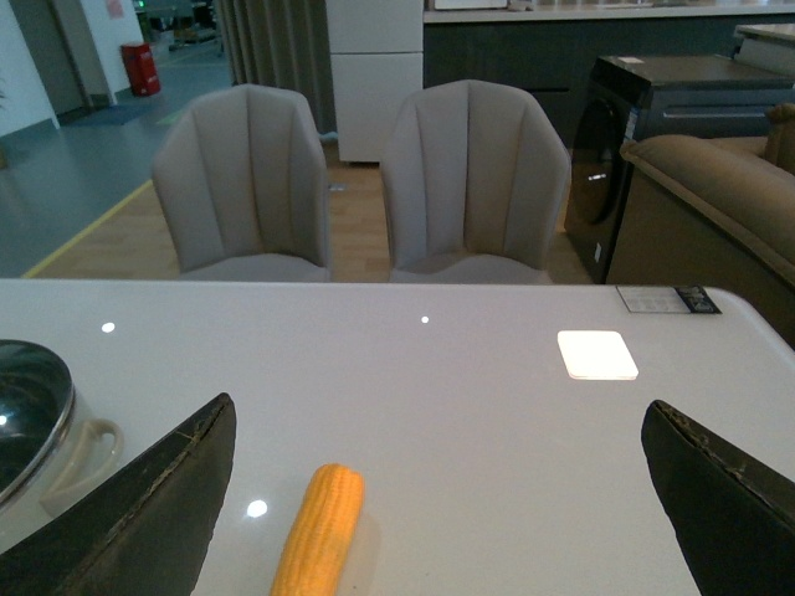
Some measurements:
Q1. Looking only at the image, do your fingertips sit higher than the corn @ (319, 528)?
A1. Yes.

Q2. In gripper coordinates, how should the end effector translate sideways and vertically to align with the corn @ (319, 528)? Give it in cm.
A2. 7.0cm to the left; 27.7cm down.

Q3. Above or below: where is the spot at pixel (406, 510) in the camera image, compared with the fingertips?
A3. Below.

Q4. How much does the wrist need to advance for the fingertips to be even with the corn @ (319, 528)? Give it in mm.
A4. 171mm.

